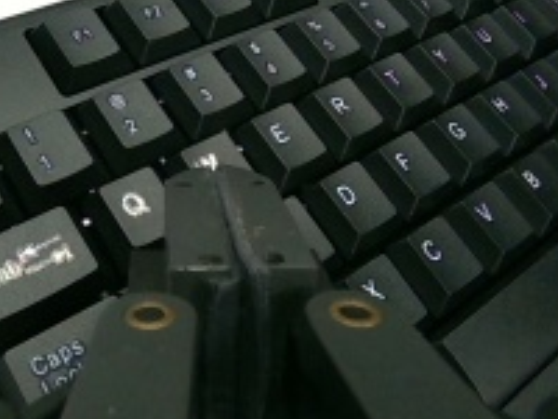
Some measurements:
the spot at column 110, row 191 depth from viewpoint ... 11.2 cm
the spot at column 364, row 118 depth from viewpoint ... 14.4 cm
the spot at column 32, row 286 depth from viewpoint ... 9.9 cm
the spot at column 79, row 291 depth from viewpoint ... 10.4 cm
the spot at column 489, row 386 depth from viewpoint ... 12.3 cm
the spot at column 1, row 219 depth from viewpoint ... 10.4 cm
